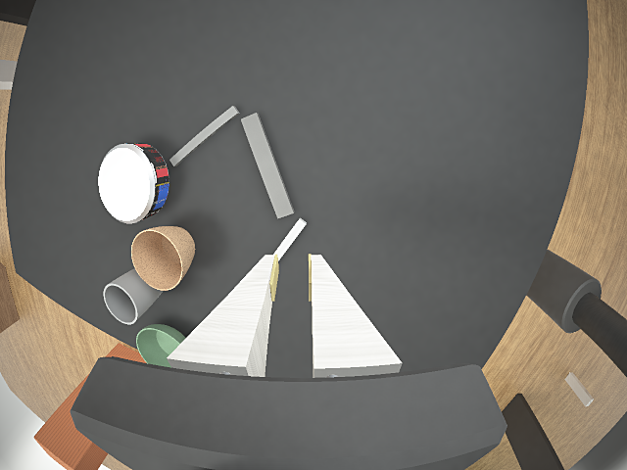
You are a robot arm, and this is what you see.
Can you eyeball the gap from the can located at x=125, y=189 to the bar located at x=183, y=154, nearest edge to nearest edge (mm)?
7

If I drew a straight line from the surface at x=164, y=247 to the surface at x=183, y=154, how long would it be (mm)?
110

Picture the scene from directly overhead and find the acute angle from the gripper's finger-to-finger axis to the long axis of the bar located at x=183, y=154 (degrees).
33

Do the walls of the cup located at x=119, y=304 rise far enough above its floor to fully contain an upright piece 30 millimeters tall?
yes

